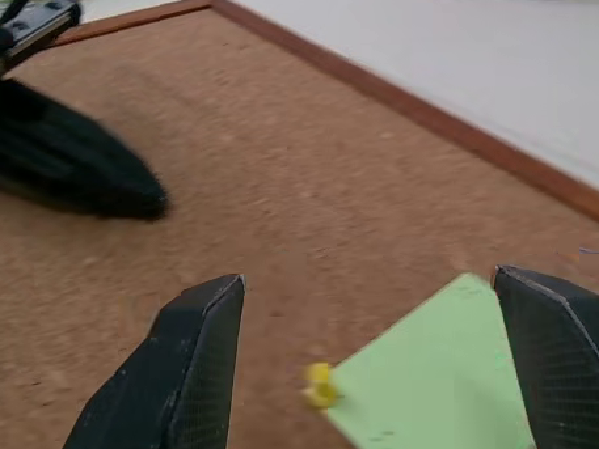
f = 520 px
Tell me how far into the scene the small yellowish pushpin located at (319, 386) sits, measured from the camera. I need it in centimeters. 13.7cm
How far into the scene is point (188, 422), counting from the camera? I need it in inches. 2.6in
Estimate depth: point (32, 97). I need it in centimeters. 19.5cm
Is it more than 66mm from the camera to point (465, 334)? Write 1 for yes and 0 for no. 1
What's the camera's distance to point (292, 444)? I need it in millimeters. 134mm
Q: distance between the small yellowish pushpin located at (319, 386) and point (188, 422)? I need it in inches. 2.9in
